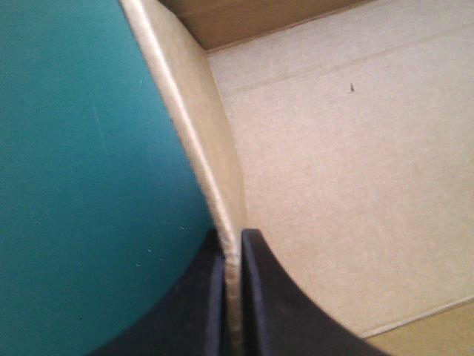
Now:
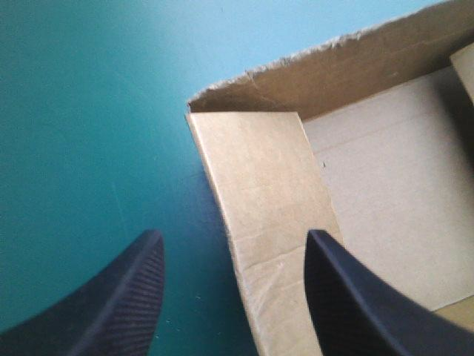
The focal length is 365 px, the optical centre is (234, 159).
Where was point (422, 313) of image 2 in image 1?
on the gripper
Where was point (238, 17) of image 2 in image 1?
out of view
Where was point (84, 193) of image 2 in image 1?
[61, 113]
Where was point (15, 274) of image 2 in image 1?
out of view
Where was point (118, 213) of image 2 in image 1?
[98, 138]
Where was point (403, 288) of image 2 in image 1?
[391, 229]
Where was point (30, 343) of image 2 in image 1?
on the gripper
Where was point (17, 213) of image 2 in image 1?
out of view
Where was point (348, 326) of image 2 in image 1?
on the gripper
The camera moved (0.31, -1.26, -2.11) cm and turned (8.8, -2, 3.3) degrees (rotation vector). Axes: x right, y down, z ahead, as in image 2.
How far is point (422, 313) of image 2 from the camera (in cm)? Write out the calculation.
Same point in image 1: it moves with the camera, so can't triangulate
Estimated depth ≈ 7.3 cm
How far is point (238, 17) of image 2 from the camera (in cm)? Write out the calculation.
Same point in image 1: out of view, so can't triangulate
Estimated depth ≈ 35.0 cm
